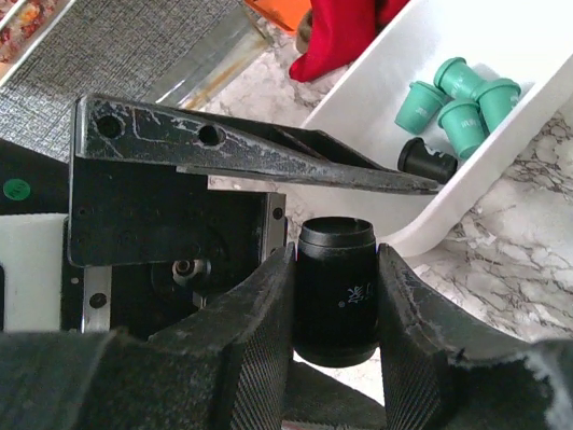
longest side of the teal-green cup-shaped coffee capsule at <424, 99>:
4.5 cm
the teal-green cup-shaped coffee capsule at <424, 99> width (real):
3.0 cm
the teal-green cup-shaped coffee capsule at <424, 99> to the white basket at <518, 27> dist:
10.2 cm
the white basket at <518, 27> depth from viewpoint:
36.4 cm
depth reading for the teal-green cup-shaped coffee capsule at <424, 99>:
36.9 cm
